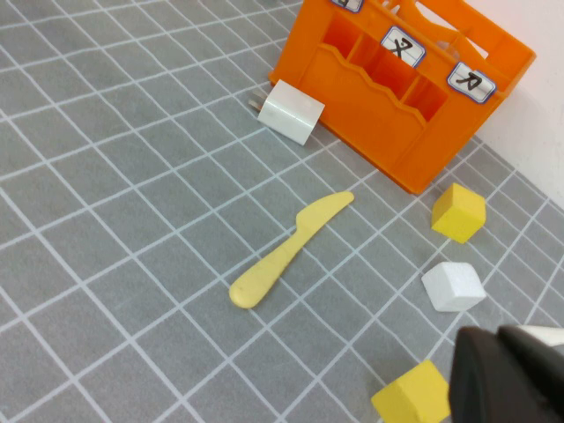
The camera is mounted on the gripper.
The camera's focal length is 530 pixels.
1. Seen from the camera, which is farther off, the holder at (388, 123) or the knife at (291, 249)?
the holder
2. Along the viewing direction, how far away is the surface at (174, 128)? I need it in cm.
44.1 cm
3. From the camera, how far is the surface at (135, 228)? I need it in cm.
36.5 cm
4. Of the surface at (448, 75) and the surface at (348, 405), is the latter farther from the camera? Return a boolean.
false
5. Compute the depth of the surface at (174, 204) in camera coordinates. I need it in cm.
39.2 cm
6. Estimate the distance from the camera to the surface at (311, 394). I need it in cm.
33.9 cm
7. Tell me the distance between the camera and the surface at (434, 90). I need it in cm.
45.0 cm
